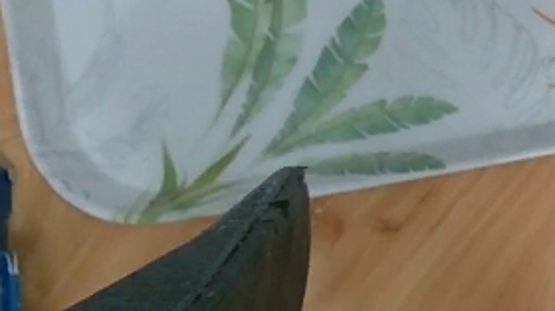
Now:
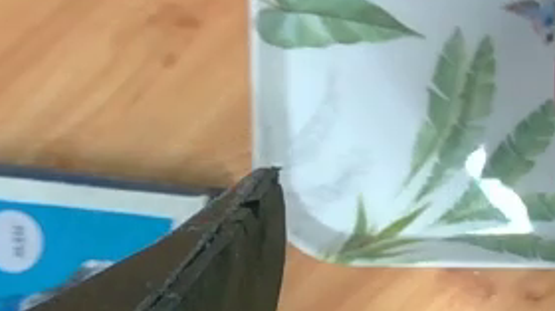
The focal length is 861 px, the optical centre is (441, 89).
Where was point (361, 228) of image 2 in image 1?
[171, 180]
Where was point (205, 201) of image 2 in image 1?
out of view
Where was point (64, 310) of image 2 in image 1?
on the gripper
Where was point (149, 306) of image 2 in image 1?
on the gripper
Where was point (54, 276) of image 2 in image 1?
out of view
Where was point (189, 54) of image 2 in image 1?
out of view
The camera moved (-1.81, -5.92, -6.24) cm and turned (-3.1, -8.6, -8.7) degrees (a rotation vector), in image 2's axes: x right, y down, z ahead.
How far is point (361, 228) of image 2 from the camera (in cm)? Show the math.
Same point in image 1: (171, 180)
Lens distortion: small
Without the rotation = (171, 180) rotated by (3.1, 8.6, 8.7) degrees = (301, 100)
Parallax in y = 100 - 228 = -128 px
Pixels from centre = 100 - 89 = 11 px
Depth = (focal length × move down - pixels from centre × move ahead) / parallax = (861 × (-5.92) - 11 × (-6.24)) / (-128) = (-5097.12 - (-68.64)) / (-128) = -5028.48 / (-128) = 39.3 cm
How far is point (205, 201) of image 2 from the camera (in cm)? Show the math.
Same point in image 1: out of view, so can't triangulate
Depth ≈ 37.4 cm
